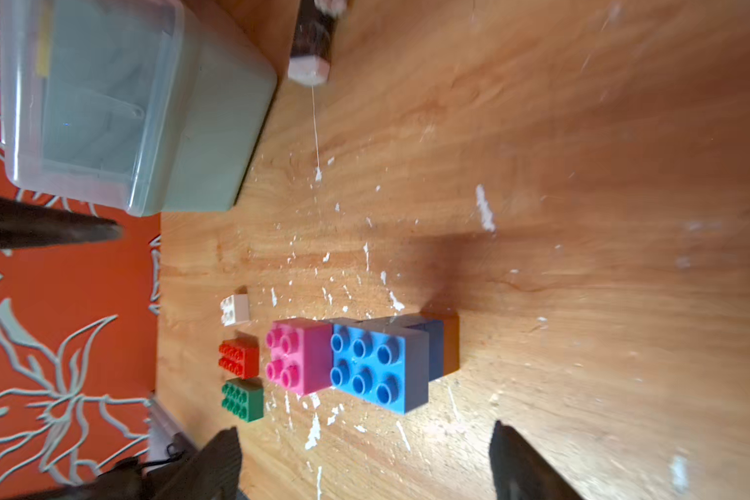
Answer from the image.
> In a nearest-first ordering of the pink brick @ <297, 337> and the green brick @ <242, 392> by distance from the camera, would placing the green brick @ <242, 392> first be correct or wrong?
Wrong
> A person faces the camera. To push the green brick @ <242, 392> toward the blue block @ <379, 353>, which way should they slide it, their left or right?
Left
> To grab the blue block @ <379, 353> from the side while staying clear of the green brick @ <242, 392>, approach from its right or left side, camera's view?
Right
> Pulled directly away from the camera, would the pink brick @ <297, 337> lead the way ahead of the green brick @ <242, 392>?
No
